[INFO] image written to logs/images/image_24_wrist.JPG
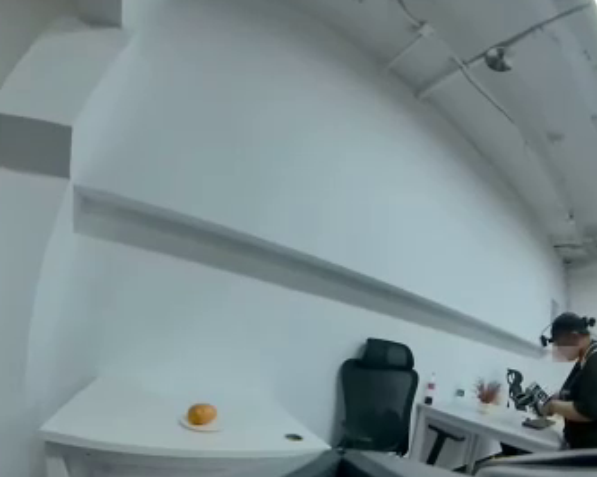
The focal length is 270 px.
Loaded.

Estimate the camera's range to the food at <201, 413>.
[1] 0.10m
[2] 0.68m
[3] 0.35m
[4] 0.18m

2

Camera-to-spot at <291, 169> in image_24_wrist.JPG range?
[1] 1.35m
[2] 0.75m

1

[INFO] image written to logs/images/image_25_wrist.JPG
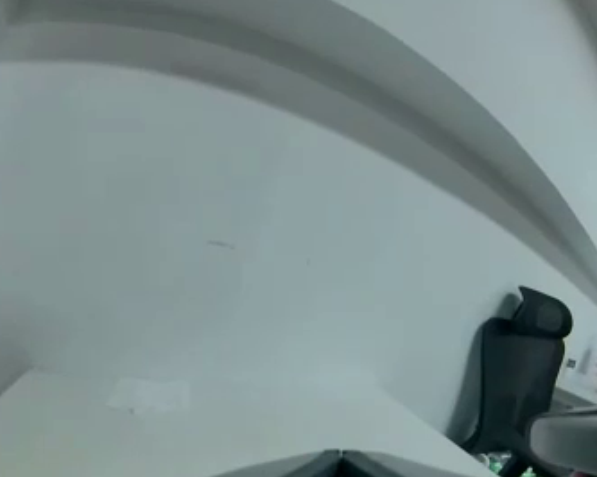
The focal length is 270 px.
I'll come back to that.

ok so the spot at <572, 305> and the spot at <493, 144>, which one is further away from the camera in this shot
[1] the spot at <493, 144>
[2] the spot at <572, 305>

2

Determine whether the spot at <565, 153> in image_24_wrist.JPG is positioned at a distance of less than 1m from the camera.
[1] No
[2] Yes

1

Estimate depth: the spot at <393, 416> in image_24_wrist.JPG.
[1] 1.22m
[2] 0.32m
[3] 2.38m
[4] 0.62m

1

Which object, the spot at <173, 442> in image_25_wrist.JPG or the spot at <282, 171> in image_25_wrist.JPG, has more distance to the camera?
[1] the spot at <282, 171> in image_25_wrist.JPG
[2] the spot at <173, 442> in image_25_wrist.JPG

1

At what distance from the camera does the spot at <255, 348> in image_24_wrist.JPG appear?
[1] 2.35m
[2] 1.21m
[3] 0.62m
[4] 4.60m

2

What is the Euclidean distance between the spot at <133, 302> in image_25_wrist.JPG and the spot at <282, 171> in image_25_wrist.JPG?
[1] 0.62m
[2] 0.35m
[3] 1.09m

2

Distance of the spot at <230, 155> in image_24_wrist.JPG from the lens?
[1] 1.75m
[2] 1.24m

2

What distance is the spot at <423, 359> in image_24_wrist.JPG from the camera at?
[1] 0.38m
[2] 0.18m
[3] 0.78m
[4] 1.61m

4

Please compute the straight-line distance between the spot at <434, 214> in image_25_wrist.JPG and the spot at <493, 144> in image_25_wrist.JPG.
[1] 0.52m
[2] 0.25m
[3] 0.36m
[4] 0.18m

2

